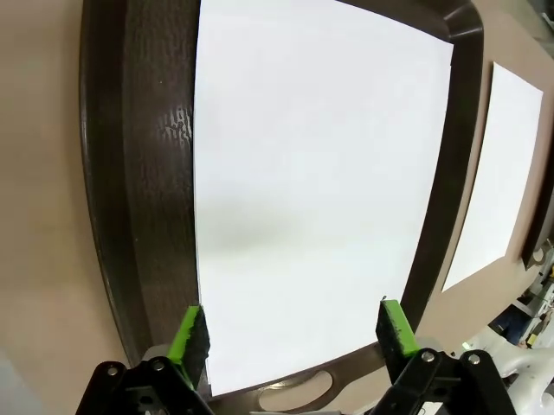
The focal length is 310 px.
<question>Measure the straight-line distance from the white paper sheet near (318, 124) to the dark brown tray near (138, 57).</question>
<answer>~11.4cm</answer>
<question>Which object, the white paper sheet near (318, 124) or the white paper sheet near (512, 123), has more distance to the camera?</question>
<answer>the white paper sheet near (512, 123)</answer>
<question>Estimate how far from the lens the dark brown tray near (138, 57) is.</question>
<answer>~13.4cm</answer>
